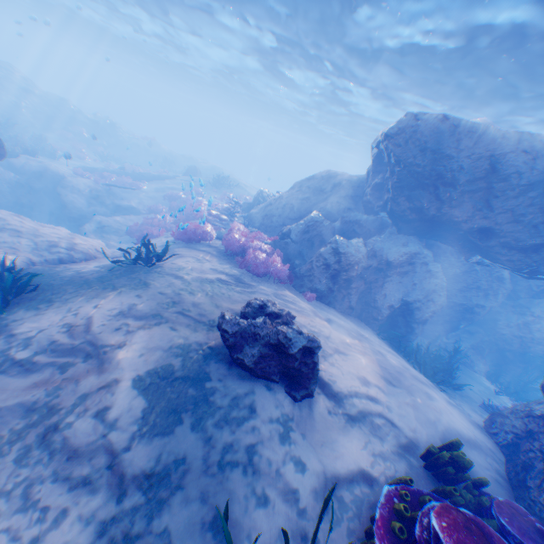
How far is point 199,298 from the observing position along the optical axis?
6336mm

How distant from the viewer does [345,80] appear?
19.8 m

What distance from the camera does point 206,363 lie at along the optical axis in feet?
15.4

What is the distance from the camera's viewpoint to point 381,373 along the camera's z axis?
20.9 ft

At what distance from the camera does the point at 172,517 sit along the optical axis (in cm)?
327

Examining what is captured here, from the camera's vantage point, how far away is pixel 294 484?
3.86 meters

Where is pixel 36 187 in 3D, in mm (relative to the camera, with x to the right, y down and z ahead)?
(-15081, -5427, 17453)

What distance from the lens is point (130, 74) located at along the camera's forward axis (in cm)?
5931

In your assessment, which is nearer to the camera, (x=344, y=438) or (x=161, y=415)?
(x=161, y=415)

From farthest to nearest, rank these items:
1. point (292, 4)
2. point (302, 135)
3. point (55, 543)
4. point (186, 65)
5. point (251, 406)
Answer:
point (302, 135)
point (186, 65)
point (292, 4)
point (251, 406)
point (55, 543)

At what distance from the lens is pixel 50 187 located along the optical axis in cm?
1812

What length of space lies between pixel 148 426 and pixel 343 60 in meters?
21.2

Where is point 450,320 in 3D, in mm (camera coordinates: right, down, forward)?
(8475, 2326, 12945)

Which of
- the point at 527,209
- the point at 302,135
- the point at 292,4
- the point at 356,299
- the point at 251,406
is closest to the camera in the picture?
the point at 251,406

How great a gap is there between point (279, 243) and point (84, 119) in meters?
32.6

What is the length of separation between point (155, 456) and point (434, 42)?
1765cm

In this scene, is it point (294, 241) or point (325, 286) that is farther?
point (294, 241)

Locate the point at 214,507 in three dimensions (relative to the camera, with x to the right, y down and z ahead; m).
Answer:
(-0.72, 2.97, 3.43)

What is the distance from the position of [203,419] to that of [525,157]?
1058cm

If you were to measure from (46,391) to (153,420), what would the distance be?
5.66 feet

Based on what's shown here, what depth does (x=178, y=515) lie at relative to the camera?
3.29 metres

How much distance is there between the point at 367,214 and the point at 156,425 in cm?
1122

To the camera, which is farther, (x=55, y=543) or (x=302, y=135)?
(x=302, y=135)
